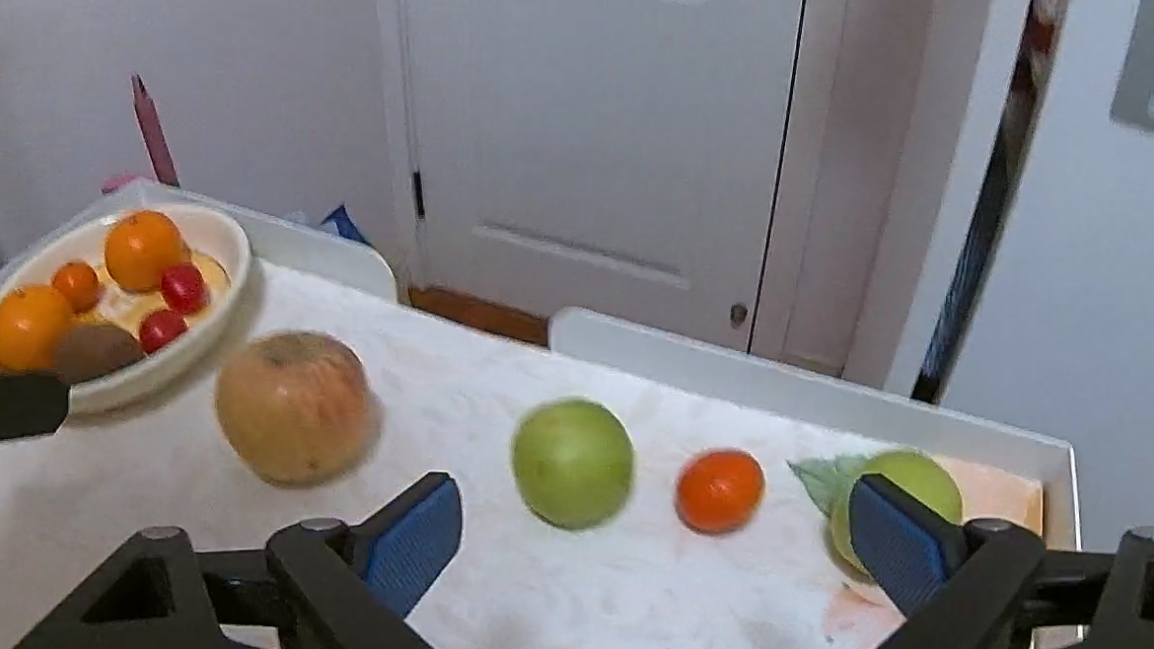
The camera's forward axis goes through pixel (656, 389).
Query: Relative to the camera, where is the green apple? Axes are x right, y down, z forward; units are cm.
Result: (-3.2, 5.9, 29.6)
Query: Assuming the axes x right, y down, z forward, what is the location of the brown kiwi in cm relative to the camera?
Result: (-29.6, 1.6, 31.3)
